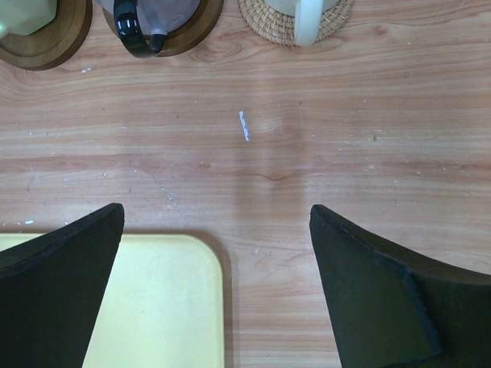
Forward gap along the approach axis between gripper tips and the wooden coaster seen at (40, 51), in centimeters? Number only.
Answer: 18.7
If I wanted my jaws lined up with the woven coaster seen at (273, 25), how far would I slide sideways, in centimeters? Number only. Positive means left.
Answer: -4.4
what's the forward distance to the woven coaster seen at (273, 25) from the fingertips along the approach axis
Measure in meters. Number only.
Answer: 0.181
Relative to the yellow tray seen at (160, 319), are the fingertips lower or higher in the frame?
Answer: higher
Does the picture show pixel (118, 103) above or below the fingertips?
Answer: above
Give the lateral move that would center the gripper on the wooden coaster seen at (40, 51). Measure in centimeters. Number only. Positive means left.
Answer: 16.6
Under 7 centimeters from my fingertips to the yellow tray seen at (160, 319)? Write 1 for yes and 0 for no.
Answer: 0
